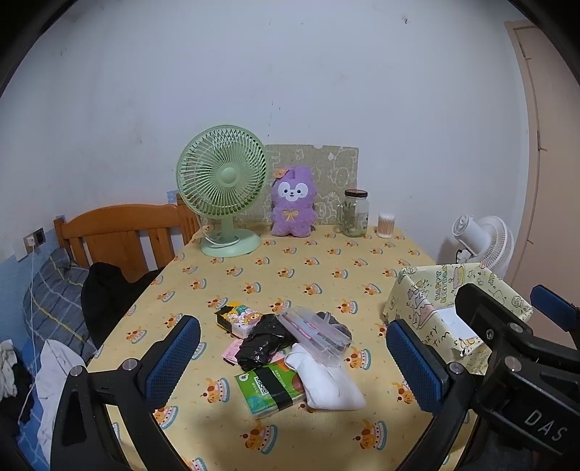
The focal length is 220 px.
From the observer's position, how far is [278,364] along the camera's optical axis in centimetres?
23.7

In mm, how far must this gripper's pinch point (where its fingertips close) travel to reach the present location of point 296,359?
126

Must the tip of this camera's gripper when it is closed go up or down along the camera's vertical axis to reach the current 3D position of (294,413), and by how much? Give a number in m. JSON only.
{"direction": "down", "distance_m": 0.145}

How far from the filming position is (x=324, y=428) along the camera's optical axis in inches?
7.27

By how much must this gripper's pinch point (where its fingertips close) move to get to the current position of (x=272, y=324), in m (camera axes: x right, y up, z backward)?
(-0.027, -0.058, -0.151)

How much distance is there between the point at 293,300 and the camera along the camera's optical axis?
0.401 m

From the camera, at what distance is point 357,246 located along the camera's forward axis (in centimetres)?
62.0

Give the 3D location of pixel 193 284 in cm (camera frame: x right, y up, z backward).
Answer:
(-21.3, -6.6, -44.5)

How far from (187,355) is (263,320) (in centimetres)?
21.1

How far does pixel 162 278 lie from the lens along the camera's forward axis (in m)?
0.461

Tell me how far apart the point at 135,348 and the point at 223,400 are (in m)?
0.175

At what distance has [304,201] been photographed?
662 mm

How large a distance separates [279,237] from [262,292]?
0.296 m

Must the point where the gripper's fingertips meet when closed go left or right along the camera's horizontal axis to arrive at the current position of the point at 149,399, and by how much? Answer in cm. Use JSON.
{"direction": "left", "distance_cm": 5.1}

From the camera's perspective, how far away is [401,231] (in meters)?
0.748

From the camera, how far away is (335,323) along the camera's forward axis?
284 mm

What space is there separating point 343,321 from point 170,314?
30.5 centimetres

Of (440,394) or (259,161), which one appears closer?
(440,394)

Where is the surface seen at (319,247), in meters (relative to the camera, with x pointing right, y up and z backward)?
(0.073, 0.015, -0.611)

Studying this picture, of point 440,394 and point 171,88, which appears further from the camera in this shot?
point 171,88

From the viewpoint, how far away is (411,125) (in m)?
0.633

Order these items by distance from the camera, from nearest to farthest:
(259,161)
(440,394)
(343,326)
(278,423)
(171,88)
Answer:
(440,394)
(278,423)
(343,326)
(259,161)
(171,88)

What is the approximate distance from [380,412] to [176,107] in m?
0.952

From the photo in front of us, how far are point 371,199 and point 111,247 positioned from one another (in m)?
1.128

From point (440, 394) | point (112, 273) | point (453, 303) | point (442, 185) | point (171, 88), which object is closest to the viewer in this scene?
point (440, 394)

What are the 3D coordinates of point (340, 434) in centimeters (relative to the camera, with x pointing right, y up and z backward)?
(5.1, -19.2, -17.6)
